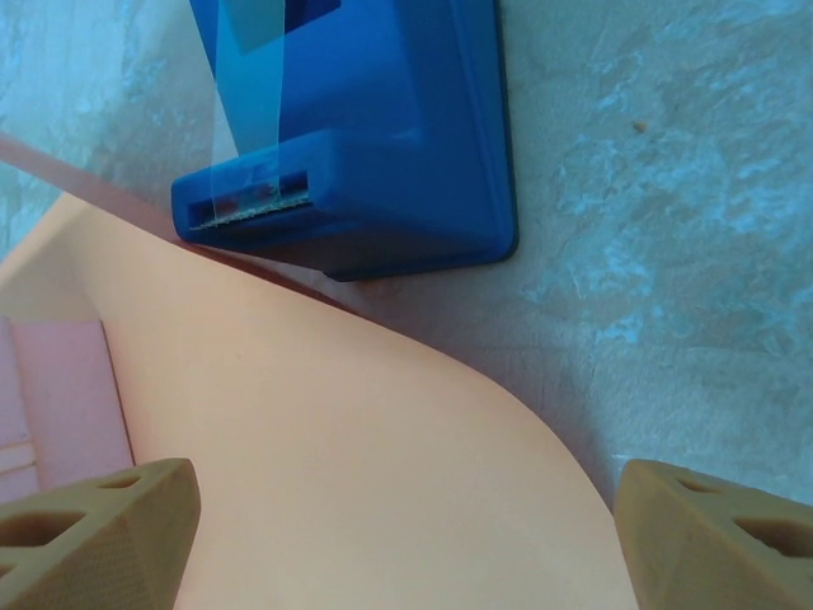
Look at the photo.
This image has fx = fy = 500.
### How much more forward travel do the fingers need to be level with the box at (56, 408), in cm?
9.0

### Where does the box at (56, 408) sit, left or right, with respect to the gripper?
left

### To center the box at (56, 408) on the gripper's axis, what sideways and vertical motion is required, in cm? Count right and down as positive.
(-14.3, 5.7)

